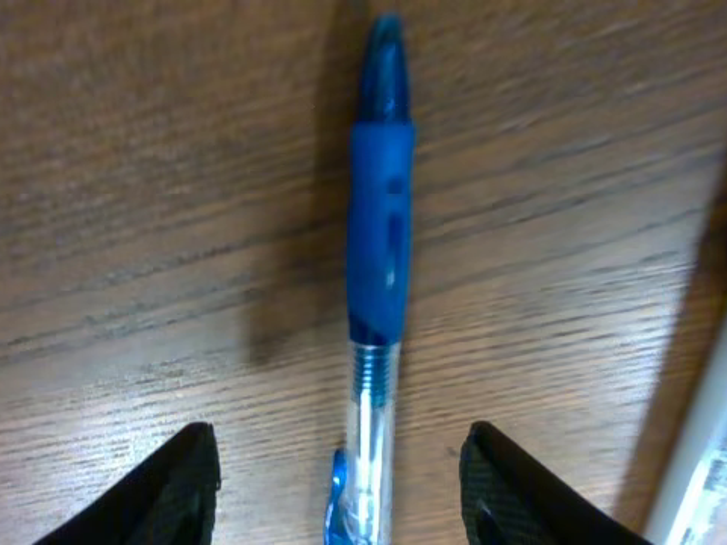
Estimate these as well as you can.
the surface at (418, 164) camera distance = 0.094 meters
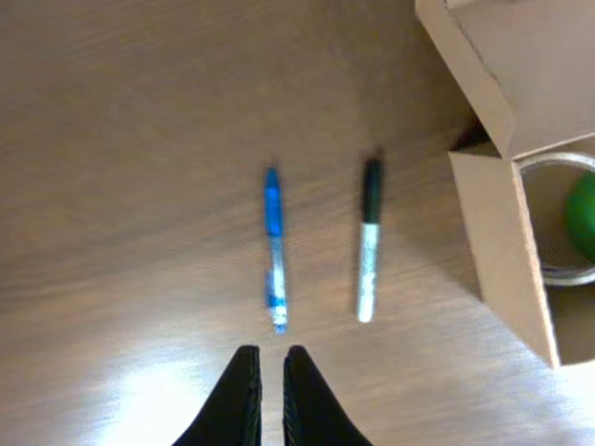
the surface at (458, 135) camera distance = 0.315 meters
